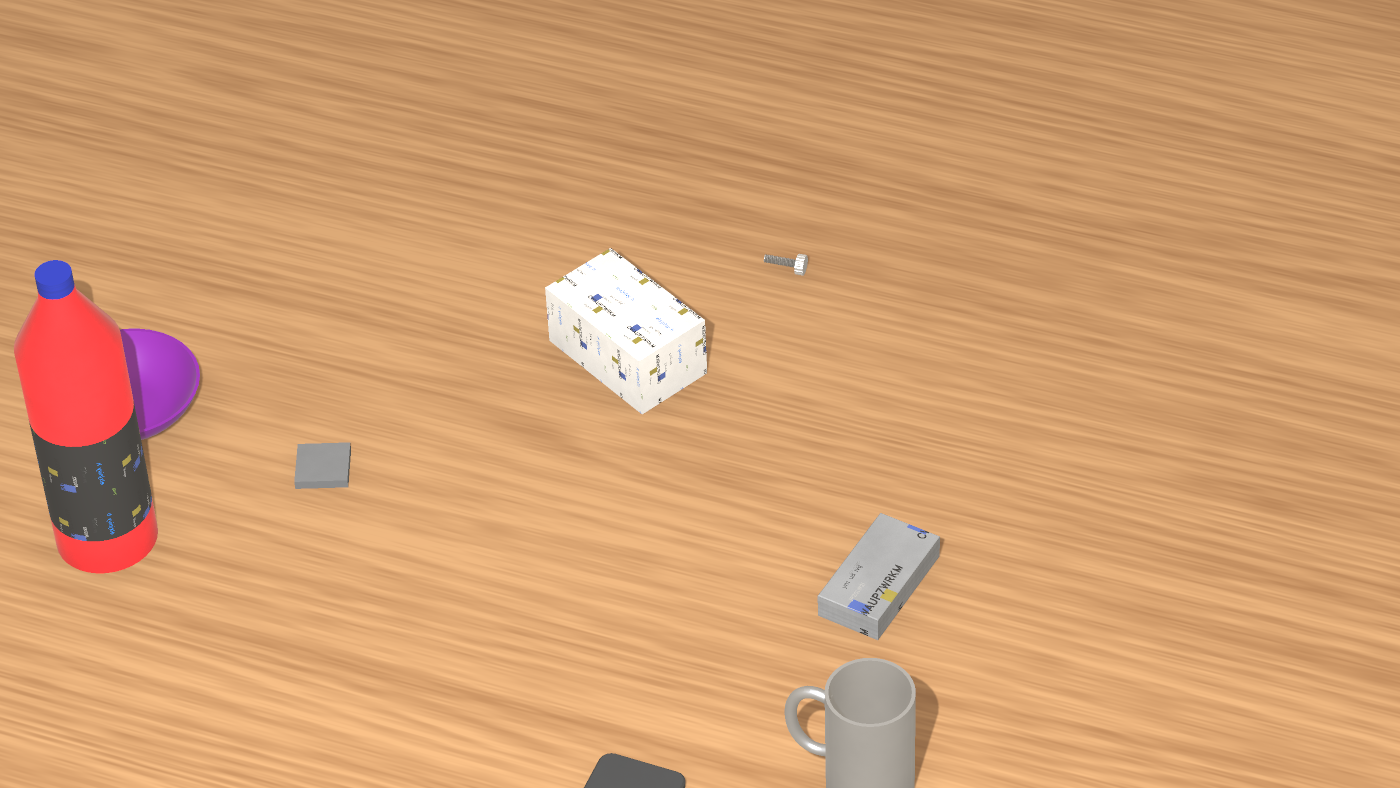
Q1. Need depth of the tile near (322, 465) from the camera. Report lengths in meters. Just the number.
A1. 3.4

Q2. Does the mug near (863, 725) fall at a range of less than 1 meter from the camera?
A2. no

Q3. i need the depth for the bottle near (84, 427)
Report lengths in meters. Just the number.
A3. 3.2

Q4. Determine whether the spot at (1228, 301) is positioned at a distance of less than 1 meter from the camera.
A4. no

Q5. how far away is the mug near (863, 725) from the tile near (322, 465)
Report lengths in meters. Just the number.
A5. 0.6

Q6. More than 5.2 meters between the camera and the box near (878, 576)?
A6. no

